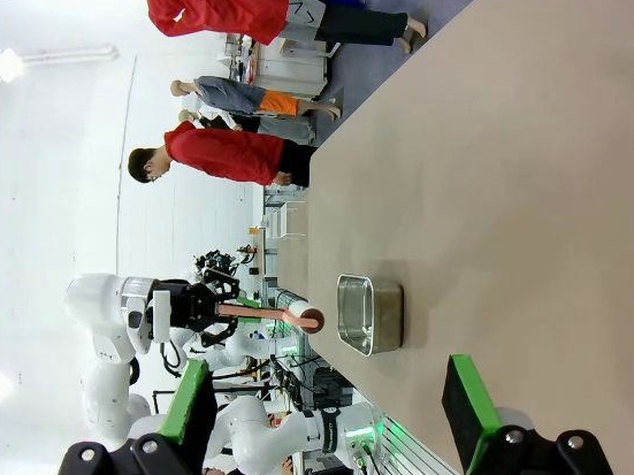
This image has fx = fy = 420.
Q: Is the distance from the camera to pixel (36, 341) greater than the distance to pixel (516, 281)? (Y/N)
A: Y.
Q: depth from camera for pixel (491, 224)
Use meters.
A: 0.43 m.
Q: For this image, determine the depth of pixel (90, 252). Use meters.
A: 4.10 m.
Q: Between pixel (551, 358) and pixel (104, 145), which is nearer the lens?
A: Pixel (551, 358).
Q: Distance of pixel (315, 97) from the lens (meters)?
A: 4.25 m.
